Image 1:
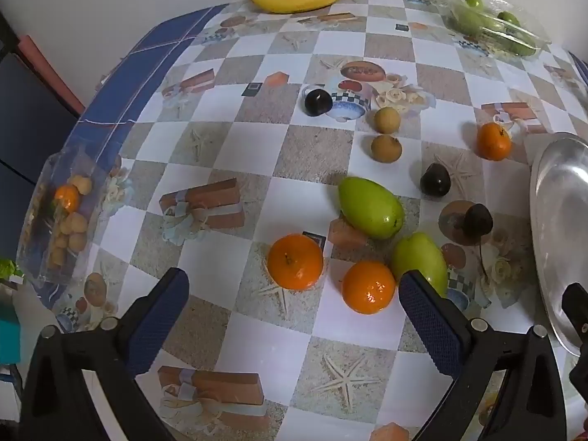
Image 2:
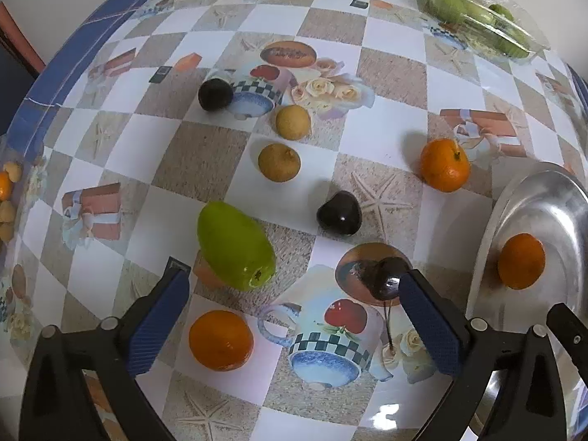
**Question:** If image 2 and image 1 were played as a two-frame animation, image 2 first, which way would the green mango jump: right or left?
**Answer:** Right.

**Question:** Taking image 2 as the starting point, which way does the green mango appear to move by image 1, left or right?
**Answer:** Right.

